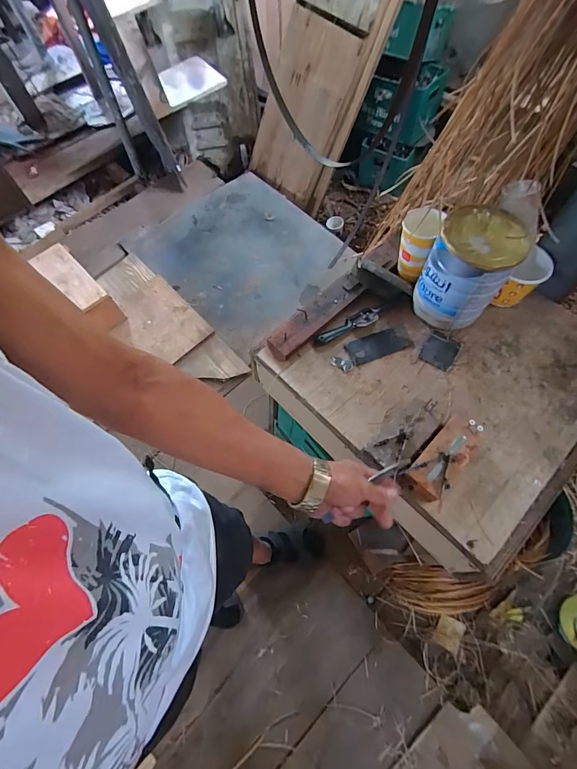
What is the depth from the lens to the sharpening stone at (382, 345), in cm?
64.0
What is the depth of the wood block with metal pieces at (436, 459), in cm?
53.0
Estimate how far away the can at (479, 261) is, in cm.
60.2
